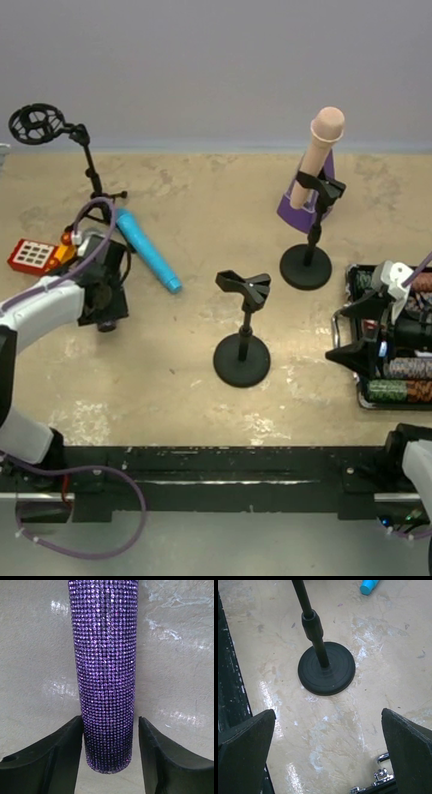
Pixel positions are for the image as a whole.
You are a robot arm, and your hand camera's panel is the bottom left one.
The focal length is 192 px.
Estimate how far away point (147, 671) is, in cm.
14.8
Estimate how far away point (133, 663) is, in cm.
11.9
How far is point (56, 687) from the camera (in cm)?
15.4
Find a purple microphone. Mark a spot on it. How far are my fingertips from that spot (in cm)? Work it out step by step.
Where the fingertips would meet: at (110, 720), depth ≈ 14.8 cm
Purple microphone: at (105, 660), depth ≈ 10.8 cm
Forward = object depth − fingertip depth = 10.8 − 14.8 = -4.0 cm
Right of the fingertips ≈ -0.1 cm
Down from the fingertips ≈ -4.0 cm
Total distance = √(forward² + right² + down²) = √((-4.0)² + (-0.1)² + (-4.0)²) = 5.7 cm
